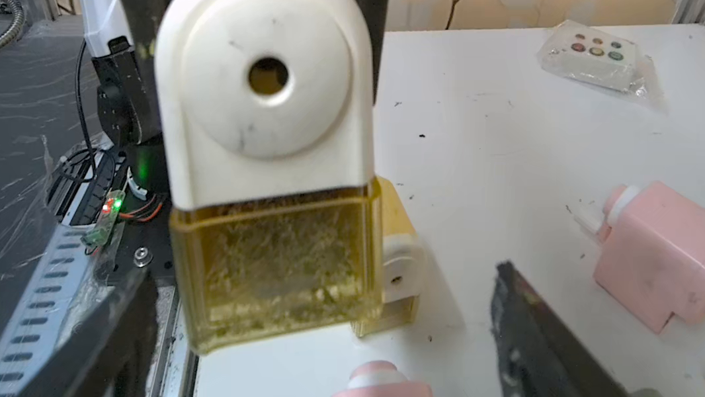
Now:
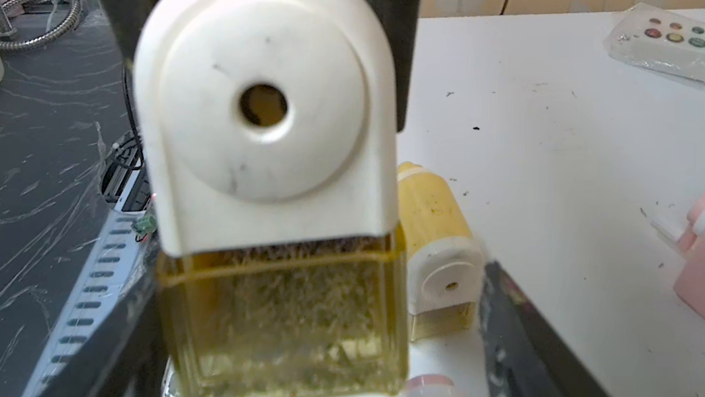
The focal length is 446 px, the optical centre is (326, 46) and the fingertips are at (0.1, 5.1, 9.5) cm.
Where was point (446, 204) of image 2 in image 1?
[393, 205]
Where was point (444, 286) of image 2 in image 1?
[390, 280]
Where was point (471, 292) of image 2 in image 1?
[415, 286]
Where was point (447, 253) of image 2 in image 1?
[394, 248]
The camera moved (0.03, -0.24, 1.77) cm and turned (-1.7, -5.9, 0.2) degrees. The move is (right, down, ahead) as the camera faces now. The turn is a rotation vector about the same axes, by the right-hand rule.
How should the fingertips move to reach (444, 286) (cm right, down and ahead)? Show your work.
In image 1: (390, 280)
Lens distortion: small, but non-square pixels can throw off triangulation
Depth ≈ 26.7 cm
Right of the camera ≈ 7.1 cm
Down from the camera ≈ 13.4 cm
Offset = (right, down, depth) - fingertips = (7.1, 13.4, 26.7) - (0.1, 5.1, 9.5) = (7.0, 8.3, 17.2) cm
Between the fingers? no
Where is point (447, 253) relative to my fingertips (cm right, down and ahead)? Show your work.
In image 1: (394, 248)
Lens distortion: small
Corrected for the turn = (394, 248) rotated by (1.7, 5.9, -0.2) degrees = (441, 236)
Parallax in y = 236 - 253 = -17 px
Pixels from centre = 236 - 46 = 190 px
Depth = (focal length * move down - pixels from centre * move ahead) / parallax = (446 * (-0.24) - 190 * 1.77) / (-17) = (-107.04 - 336.3) / (-17) = -443.34 / (-17) = 26.1 cm
Right of the camera ≈ 7.1 cm
Down from the camera ≈ 11.3 cm
Offset = (right, down, depth) - fingertips = (7.1, 11.3, 26.1) - (0.1, 5.1, 9.5) = (7.0, 6.2, 16.6) cm
Between the fingers? no
